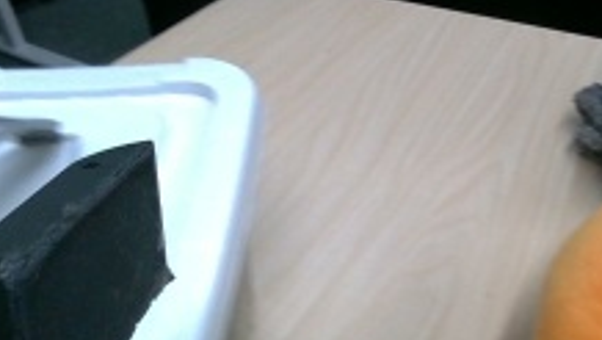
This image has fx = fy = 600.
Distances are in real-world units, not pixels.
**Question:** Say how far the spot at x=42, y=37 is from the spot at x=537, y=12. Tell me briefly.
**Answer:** Somewhere around 72.7 inches.

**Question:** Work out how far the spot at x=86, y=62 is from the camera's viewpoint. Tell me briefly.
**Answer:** The spot at x=86, y=62 sits about 79.9 inches away.

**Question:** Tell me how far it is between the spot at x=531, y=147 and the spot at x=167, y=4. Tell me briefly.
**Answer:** Looks like 57.2 inches.

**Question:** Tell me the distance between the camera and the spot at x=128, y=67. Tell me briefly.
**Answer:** The depth is 11.2 inches.

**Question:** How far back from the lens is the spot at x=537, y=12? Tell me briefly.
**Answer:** It's about 36.0 inches away.

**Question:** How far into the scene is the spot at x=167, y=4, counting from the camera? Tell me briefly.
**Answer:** Approximately 66.5 inches.

